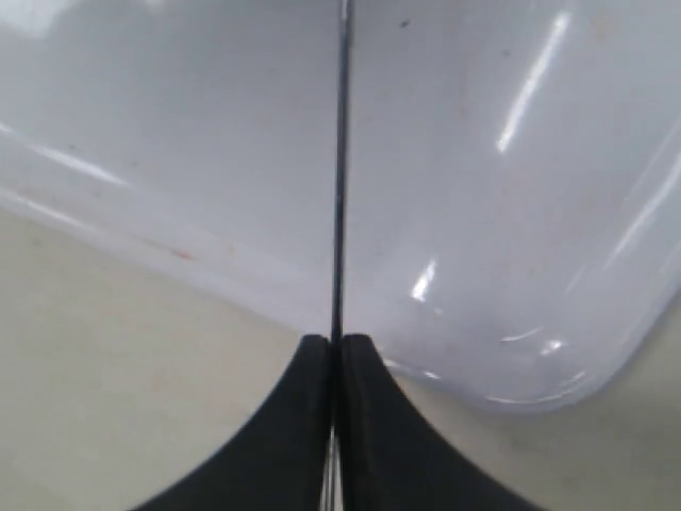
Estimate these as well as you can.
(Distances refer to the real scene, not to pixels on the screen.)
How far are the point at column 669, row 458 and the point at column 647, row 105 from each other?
About 10.5 centimeters.
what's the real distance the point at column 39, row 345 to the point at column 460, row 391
About 14.1 centimeters.
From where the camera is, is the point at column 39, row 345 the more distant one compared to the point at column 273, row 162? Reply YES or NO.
YES.
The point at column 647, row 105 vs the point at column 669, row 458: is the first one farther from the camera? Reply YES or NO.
NO.
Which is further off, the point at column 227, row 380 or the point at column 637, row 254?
The point at column 227, row 380.
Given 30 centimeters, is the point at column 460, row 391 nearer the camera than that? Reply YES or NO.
YES.
